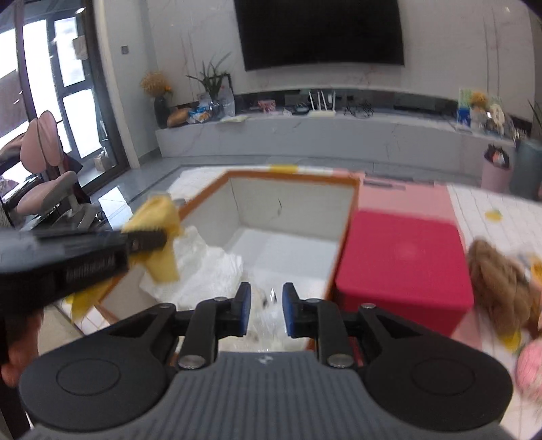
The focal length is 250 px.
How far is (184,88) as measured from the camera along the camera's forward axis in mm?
2085

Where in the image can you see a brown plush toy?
(498,281)

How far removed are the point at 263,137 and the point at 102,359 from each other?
75.97 inches

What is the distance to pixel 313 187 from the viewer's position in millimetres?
351

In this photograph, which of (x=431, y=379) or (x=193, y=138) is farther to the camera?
(x=193, y=138)

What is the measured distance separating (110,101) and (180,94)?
0.719m

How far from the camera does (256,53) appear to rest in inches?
62.67

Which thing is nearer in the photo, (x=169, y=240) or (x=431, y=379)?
(x=431, y=379)

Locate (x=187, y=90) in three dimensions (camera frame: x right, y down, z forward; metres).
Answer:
(-0.754, -1.306, 2.084)

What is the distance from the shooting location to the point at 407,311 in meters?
0.159

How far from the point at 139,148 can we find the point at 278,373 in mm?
2709

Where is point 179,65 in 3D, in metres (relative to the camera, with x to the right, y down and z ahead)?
(-0.831, -1.529, 1.940)

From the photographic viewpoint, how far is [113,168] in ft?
7.163

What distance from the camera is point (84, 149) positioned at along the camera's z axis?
232.8cm

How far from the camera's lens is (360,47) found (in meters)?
1.295

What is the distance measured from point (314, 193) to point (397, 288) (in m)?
0.214

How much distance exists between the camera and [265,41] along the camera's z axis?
1506 millimetres

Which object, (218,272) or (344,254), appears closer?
(344,254)
